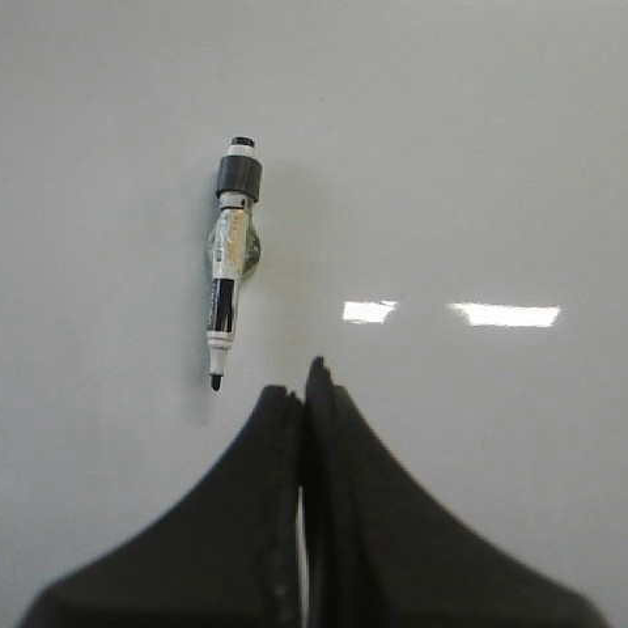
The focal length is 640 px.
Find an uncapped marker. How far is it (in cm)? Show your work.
Position in the image: (230, 268)
Endpoints: (231, 345), (238, 137)
Span in the image = √((238 − 231)² + (345 − 137)²) = 208 px
Actual span ≈ 10.8 cm
Distance from the camera = focal length × actual span / span in the image = 640 × 10.8 / 208 = 33.2 cm
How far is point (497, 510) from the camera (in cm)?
35.4
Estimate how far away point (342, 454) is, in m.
0.10
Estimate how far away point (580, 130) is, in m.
0.39
